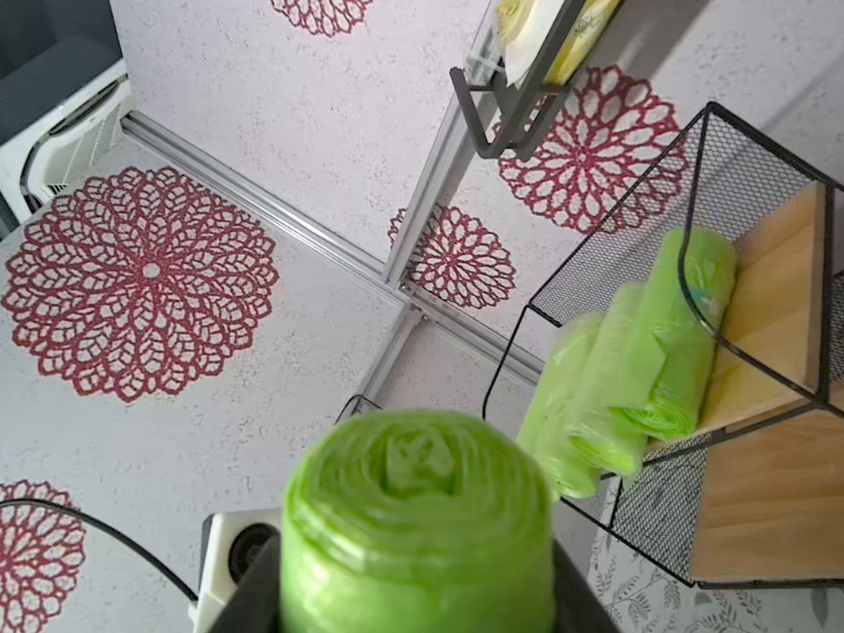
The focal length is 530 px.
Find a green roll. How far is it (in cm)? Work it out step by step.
Location: (418, 536)
Edge pixels: (281, 581), (552, 581)
Span in the image = 552 − 281 = 271 px
Actual span ≈ 3.7 cm
Depth = focal length × actual span / span in the image = 530 × 3.7 / 271 = 7.2 cm
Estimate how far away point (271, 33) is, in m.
0.670
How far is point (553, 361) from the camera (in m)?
0.514
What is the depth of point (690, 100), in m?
0.507
